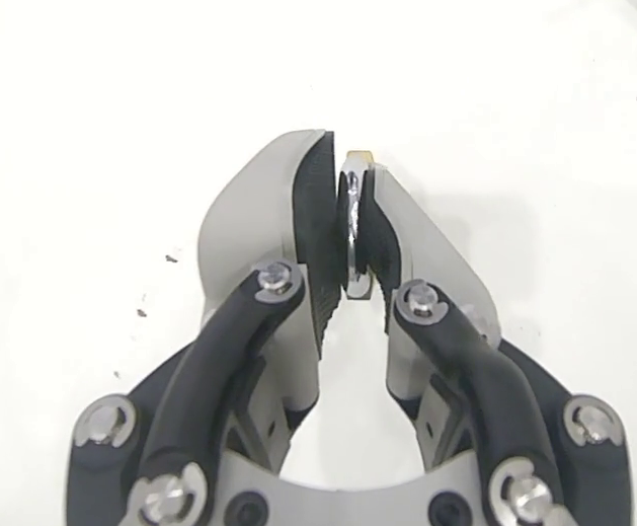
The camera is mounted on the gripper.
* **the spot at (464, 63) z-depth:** 0.16 m
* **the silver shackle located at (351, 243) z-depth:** 0.12 m
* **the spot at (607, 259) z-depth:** 0.16 m
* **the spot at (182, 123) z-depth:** 0.19 m
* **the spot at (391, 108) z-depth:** 0.17 m
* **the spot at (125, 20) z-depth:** 0.19 m
